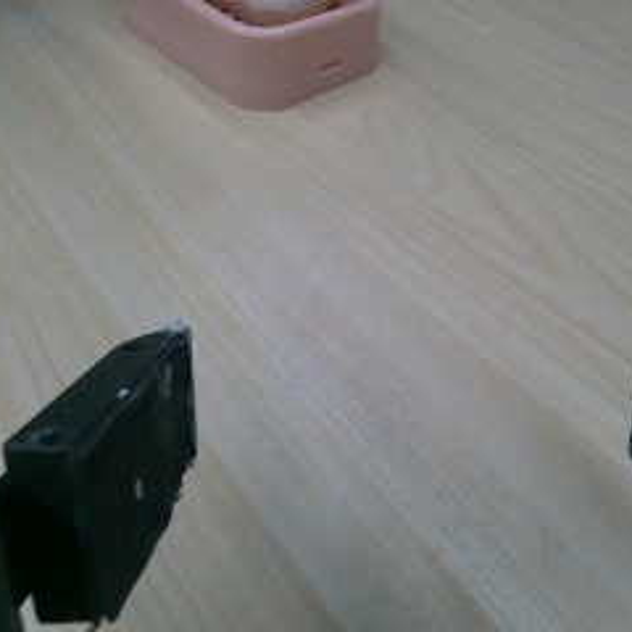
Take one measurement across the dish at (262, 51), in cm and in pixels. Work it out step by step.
Physical size ≈ 9.9 cm
Opposite edges: (164, 55), (377, 55)
Apparent size = 377 - 164 = 213 px
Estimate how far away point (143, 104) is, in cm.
24.1
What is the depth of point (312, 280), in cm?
18.8
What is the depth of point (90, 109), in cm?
23.5
